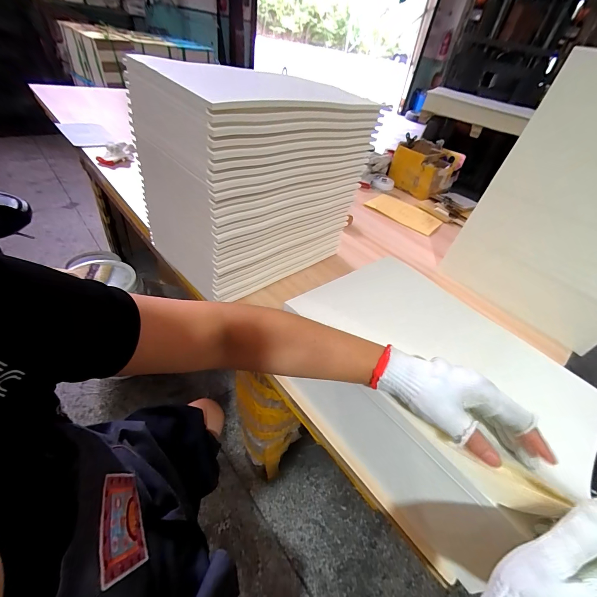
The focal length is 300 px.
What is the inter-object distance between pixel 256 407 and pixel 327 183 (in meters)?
0.54

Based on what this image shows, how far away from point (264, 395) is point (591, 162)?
0.82 metres

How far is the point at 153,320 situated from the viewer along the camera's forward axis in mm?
300

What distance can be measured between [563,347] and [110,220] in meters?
1.92

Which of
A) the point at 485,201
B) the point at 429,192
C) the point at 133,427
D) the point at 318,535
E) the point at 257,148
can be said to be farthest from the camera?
the point at 429,192

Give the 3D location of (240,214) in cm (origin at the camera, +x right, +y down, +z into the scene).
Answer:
(-9.4, -13.7, 49.3)

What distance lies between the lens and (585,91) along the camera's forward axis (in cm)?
51.5

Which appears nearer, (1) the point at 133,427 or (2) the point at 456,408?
(2) the point at 456,408

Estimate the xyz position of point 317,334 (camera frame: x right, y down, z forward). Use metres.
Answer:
(0.022, 0.040, 0.338)

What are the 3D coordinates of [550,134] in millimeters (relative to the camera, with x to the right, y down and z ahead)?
(498, -324, 578)

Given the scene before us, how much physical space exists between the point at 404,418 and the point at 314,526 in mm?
964

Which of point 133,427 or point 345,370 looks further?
point 133,427

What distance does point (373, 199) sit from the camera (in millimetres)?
1138

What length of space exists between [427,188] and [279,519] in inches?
52.26

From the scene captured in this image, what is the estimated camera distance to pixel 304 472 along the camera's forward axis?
1.17 m

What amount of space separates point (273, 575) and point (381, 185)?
140.9 centimetres

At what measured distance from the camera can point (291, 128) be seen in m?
0.46

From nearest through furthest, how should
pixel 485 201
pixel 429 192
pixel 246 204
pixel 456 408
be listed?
pixel 456 408 → pixel 246 204 → pixel 485 201 → pixel 429 192

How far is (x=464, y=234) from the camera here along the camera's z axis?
2.519 ft

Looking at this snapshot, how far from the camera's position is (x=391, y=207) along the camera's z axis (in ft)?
3.62

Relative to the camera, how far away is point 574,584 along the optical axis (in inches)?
8.16

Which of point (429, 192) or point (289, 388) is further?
point (429, 192)

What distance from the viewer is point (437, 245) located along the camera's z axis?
3.118 ft
